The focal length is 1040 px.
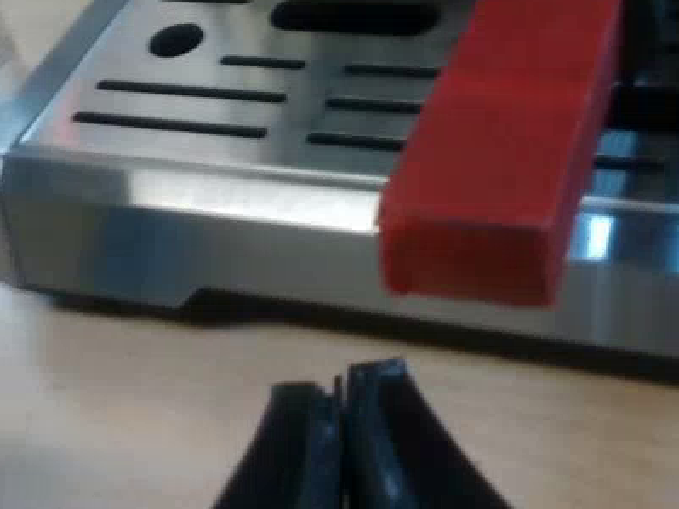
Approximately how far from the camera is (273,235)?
0.281m

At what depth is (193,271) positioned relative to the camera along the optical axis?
30.0cm

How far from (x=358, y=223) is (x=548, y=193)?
0.155 metres

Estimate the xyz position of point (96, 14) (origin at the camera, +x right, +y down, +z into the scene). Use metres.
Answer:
(-0.086, -0.085, 0.363)

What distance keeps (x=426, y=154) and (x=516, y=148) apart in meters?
0.011

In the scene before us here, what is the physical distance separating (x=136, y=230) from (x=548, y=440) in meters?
0.128

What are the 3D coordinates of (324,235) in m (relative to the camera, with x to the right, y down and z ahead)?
(-0.004, -0.005, 0.275)

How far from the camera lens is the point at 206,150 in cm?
29.6

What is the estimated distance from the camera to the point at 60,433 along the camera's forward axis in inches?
12.19

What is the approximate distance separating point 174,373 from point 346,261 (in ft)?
0.241

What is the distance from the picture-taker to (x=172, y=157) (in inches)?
11.68

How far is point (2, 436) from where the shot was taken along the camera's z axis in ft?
1.027

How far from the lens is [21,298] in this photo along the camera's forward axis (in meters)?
0.351

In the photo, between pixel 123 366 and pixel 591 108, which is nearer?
pixel 591 108

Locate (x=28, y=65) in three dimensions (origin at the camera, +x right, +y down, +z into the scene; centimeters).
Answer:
(-13.5, -8.2, 45.0)

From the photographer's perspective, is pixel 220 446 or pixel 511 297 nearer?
pixel 511 297

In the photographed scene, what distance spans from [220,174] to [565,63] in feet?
0.558

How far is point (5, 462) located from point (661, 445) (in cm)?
18.3

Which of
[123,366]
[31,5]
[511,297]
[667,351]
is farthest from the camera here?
[31,5]

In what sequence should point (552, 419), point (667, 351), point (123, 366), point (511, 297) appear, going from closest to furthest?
point (511, 297), point (667, 351), point (552, 419), point (123, 366)

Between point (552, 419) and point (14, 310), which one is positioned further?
point (14, 310)

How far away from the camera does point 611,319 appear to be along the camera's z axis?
10.13 inches

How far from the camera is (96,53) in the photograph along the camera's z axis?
34.0 cm
